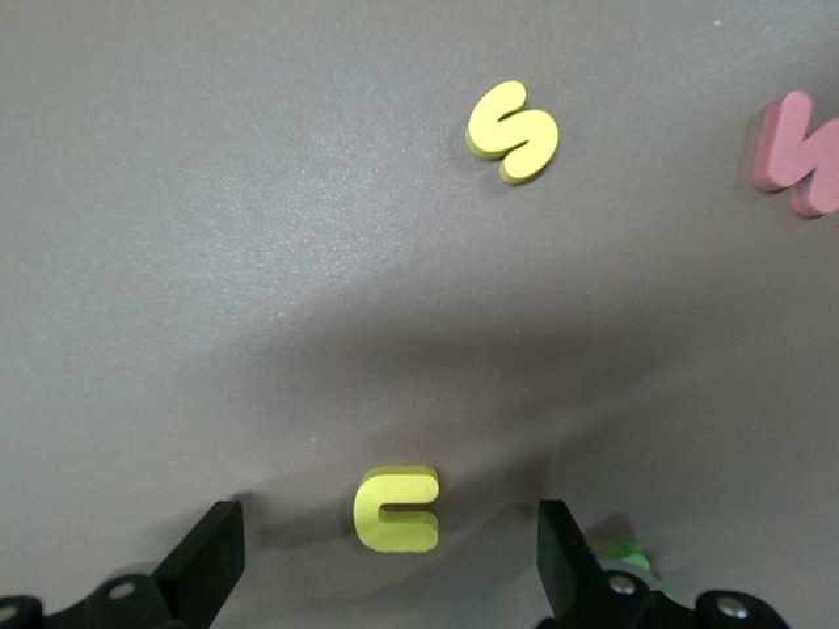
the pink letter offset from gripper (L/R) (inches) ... right 4.5
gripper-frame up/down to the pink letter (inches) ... up 4.2
